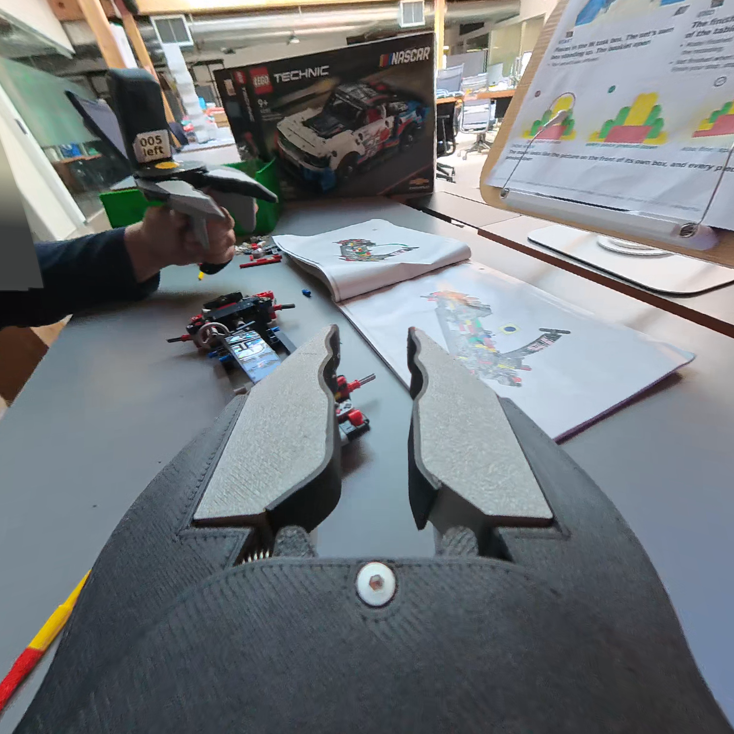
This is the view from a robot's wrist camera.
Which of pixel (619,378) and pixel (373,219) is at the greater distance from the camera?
The farther one is pixel (373,219).

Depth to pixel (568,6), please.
Its depth is about 13.8 in.

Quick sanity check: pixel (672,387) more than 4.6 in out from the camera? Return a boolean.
true

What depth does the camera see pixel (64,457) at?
9.6 in.

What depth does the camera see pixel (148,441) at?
It's about 9.7 in away.

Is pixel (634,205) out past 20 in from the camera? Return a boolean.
false

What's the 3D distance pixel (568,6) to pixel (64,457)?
That's roughly 25.9 in.

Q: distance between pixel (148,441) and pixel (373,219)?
Around 20.6 in.

